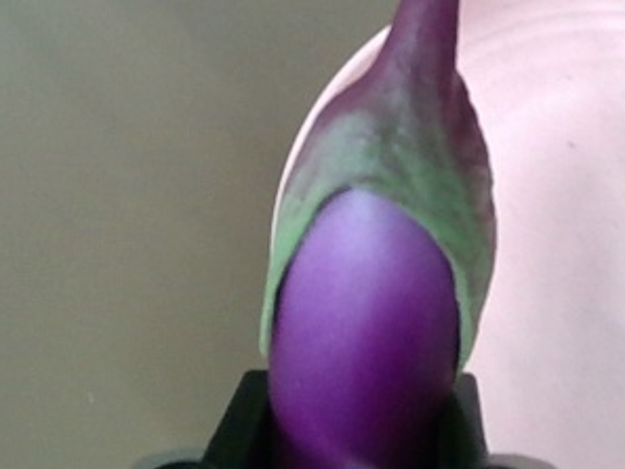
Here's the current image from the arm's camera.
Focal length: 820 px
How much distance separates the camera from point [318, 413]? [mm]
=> 127 millimetres
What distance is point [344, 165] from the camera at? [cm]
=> 13 centimetres
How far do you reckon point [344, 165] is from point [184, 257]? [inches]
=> 8 inches
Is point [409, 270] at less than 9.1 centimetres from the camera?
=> nope
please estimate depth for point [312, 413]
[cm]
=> 13 centimetres
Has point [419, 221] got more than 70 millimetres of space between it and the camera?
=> yep
